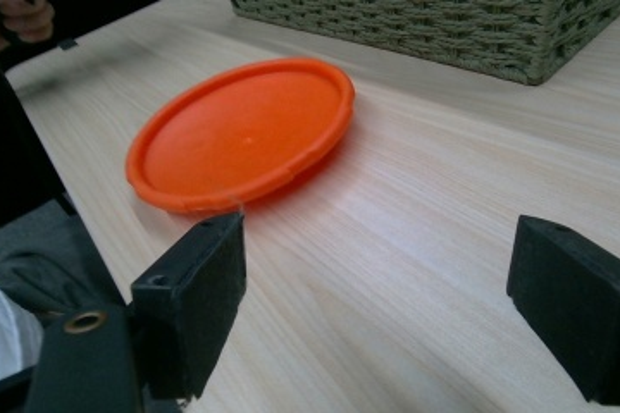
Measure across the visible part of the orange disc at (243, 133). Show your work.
Real size: about 14.2 cm
Edges: (135, 187), (348, 81)
Size in the image = sqrt((348 - 135)^2 + (187 - 81)^2) = 238 px
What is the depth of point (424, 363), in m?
0.134
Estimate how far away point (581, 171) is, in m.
0.174
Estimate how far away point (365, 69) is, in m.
0.287
